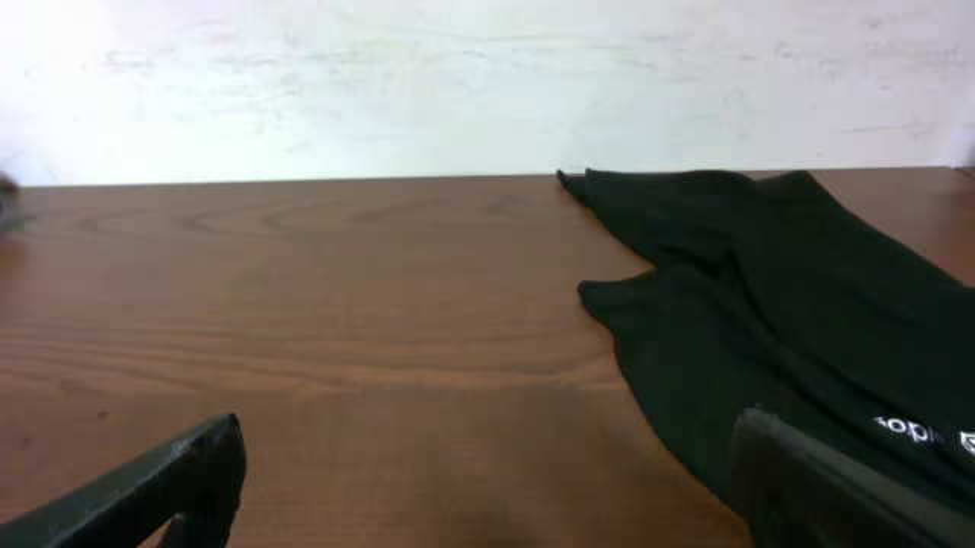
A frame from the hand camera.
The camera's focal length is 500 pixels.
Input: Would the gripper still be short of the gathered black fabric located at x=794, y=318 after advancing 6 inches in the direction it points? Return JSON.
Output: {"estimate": true}
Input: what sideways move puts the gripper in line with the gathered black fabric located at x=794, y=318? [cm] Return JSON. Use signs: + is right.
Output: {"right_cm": 22.3}
